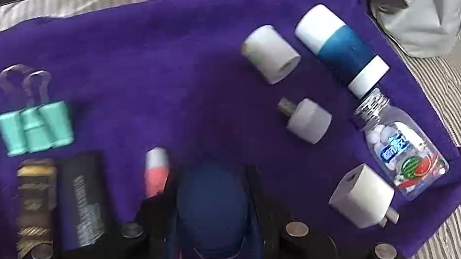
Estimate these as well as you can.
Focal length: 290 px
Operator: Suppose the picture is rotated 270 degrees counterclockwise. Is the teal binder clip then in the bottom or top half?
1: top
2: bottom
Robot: 1: top
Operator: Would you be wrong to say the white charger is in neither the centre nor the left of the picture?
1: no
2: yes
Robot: 1: no
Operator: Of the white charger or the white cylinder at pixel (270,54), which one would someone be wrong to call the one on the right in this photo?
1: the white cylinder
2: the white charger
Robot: 1: the white cylinder
